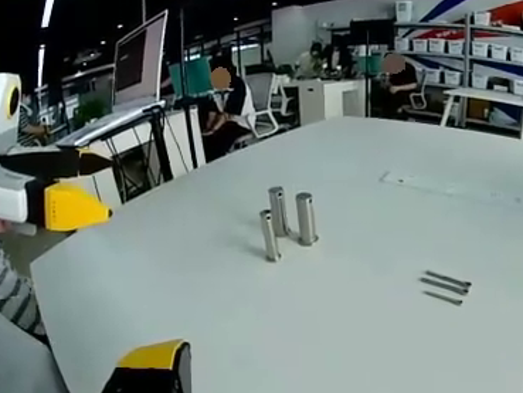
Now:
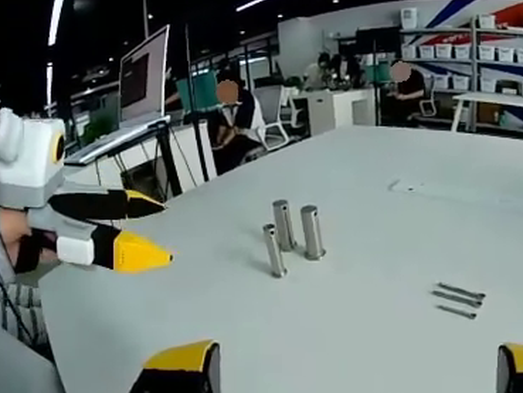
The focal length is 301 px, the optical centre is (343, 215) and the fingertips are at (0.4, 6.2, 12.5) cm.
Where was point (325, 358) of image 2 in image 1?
[318, 341]
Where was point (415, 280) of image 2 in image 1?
[404, 269]
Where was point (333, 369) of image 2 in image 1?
[326, 352]
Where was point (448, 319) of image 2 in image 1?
[435, 306]
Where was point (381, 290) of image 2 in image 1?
[372, 277]
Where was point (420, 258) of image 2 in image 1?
[409, 250]
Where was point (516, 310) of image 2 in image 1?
[504, 301]
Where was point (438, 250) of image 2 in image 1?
[427, 242]
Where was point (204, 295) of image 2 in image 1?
[198, 280]
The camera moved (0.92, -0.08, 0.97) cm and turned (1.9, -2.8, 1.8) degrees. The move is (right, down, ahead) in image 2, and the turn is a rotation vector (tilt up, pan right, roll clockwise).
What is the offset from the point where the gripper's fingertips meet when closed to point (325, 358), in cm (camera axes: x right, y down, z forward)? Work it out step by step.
Match in image 1: (318, 341)
Lens distortion: large, but it has little effect on this depth
With the camera's turn undone = (318, 341) rotated by (-1.9, 2.8, -1.8) degrees = (337, 353)
Disparity in x = 337 − 325 = 12 px
Pixels from centre = 337 − 343 = -6 px
Depth = (focal length × move right − pixels from centre × move ahead) ÷ disparity = (301 × 0.92 − (-6) × 0.97) ÷ 12 = (276.92 − (-5.82)) ÷ 12 = 282.74 ÷ 12 = 23.6 cm
Right of the camera ≈ -1.5 cm
Down from the camera ≈ 12.2 cm
From the fingertips = (right, down, depth) − fingertips = (-1.5, 12.2, 23.6) − (0.4, 6.2, 12.5) = (-1.9, 6.0, 11.1) cm
Between the fingers? no
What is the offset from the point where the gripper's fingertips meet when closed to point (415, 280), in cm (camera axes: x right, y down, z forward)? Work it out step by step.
Match in image 1: (404, 269)
Lens distortion: small
With the camera's turn undone = (404, 269) rotated by (-1.9, 2.8, -1.8) degrees = (422, 278)
Disparity in x = 422 − 415 = 7 px, too small to triangulate
Depth by eye ≈ 31.2 cm
Right of the camera ≈ 7.8 cm
Down from the camera ≈ 7.0 cm
From the fingertips = (right, down, depth) − fingertips = (7.8, 7.0, 31.2) − (0.4, 6.2, 12.5) = (7.4, 0.8, 18.7) cm
Between the fingers? no
